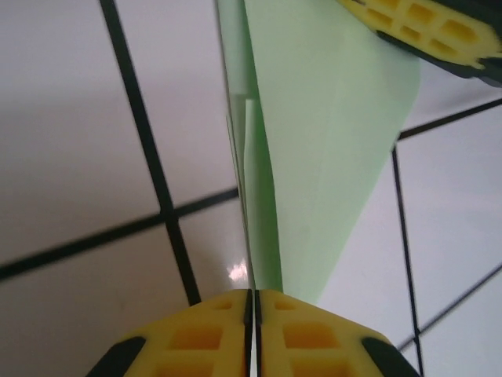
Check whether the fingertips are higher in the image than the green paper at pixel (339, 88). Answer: No.
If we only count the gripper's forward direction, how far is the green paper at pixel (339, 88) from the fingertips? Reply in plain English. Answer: Roughly 5.3 cm.
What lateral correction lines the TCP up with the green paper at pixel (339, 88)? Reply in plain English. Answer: Approximately 3.2 cm to the right.
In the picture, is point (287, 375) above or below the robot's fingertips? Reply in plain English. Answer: In the picture, point (287, 375) is below the robot's fingertips.
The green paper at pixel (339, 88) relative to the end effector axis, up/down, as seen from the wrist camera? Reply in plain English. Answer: Just 5.5 cm up.
